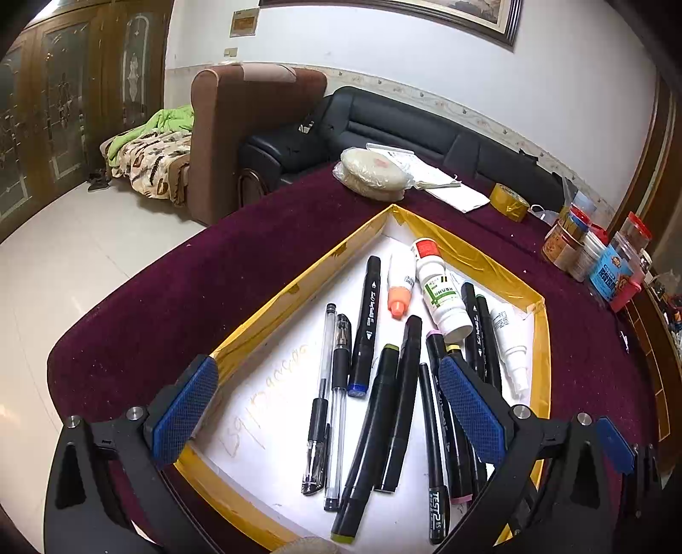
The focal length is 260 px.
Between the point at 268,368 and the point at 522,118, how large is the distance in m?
1.88

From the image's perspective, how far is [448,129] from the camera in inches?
47.84

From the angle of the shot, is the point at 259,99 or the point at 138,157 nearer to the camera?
the point at 259,99

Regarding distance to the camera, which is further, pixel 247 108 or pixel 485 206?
pixel 247 108

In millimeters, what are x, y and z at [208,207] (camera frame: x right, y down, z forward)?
(-650, -396, 1288)

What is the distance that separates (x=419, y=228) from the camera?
29.4cm

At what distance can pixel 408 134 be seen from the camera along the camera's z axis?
1292 millimetres

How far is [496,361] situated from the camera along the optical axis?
19.5cm

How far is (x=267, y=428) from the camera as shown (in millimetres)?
141

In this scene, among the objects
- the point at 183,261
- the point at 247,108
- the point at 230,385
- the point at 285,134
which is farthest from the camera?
the point at 285,134

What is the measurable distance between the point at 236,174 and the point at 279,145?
0.992ft

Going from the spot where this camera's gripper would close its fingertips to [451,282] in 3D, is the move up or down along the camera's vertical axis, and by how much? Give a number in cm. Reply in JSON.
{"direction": "up", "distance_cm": 3.3}

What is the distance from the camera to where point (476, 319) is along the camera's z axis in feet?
0.74

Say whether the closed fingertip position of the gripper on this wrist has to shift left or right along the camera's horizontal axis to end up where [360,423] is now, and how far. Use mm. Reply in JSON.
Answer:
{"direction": "right", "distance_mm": 22}

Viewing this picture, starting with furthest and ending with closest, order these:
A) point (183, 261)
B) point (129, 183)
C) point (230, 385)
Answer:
1. point (129, 183)
2. point (183, 261)
3. point (230, 385)

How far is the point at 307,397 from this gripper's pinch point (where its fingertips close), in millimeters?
54

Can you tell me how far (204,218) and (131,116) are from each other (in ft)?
6.56

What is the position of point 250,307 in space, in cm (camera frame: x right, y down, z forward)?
(-6.2, 2.1, 20.3)

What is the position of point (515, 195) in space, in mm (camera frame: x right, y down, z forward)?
(481, -218, 525)

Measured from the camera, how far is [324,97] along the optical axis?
1439 millimetres

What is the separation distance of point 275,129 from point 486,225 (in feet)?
4.17

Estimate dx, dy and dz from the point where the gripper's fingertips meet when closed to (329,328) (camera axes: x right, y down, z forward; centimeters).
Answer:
(0.1, 0.2, 7.2)

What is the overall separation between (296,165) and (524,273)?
114.1cm

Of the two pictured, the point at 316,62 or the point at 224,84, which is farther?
the point at 316,62

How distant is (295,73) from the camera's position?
3.845 ft

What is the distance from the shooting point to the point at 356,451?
0.446 feet

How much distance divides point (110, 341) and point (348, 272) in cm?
22.1
